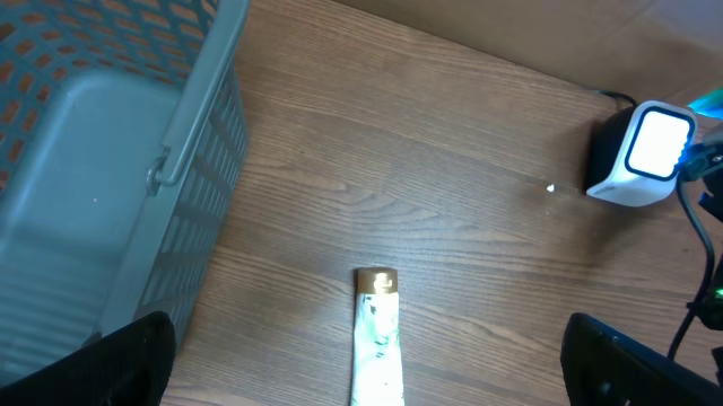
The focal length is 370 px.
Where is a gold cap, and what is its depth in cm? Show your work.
Position in the image: (375, 280)
Edge pixels: (357, 280), (397, 280)
Size in the image = 397 - 357 = 40 px
True size ≈ 4.7 cm
Distance from the camera = focal length * true size / size in the image = 370 * 4.7 / 40 = 43.5 cm
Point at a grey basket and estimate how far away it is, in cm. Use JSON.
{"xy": [124, 125], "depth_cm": 45.8}
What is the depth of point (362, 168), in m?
0.49
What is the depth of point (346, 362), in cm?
44.8
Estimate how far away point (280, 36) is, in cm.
50.2
